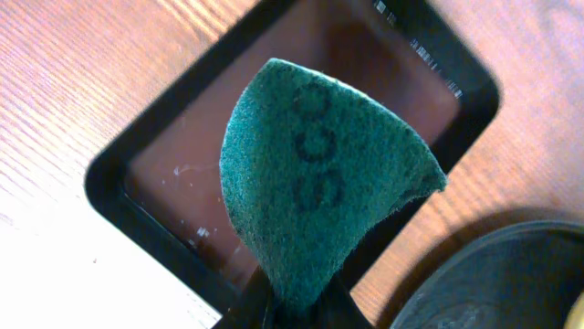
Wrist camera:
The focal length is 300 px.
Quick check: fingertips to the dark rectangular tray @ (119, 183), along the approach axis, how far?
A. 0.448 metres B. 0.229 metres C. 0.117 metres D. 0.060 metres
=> C. 0.117 metres
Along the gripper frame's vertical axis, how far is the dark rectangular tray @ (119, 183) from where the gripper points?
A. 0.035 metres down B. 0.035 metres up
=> A. 0.035 metres down
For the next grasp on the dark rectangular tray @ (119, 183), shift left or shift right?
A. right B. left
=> B. left
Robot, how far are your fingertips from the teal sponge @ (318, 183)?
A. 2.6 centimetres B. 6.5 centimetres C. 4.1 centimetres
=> C. 4.1 centimetres
